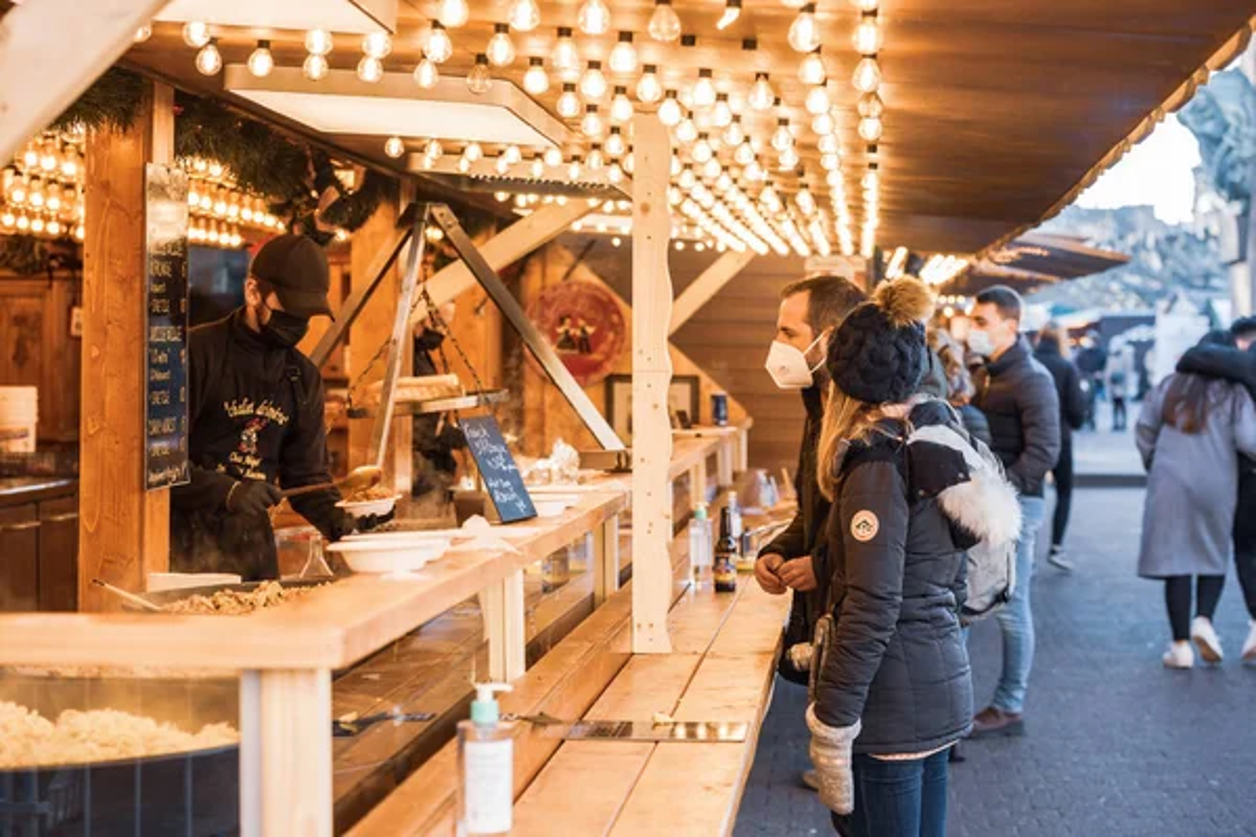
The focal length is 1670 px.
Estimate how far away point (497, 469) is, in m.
4.66
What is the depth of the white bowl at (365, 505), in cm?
435.5
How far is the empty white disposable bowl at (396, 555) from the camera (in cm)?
327.5
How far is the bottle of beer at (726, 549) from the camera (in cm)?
669.9
